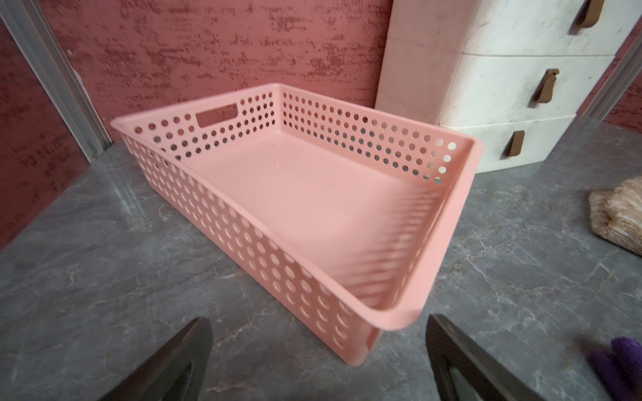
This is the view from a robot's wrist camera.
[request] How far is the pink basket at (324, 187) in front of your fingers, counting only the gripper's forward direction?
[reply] Around 221 mm
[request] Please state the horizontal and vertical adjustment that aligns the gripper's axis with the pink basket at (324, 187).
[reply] Right by 7 mm; down by 39 mm
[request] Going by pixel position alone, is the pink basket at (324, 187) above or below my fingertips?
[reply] Above
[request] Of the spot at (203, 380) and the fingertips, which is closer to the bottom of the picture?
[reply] The spot at (203, 380)
